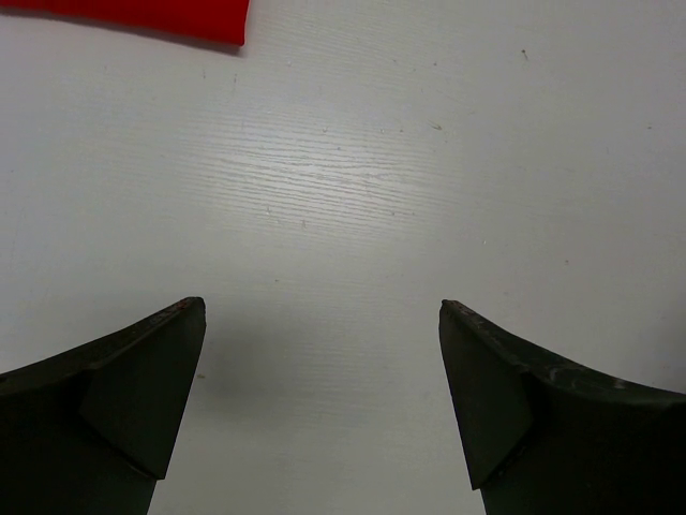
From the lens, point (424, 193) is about 0.375 m away.
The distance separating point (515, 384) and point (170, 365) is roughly 0.092 m.
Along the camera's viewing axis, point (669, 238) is 0.420 m out.
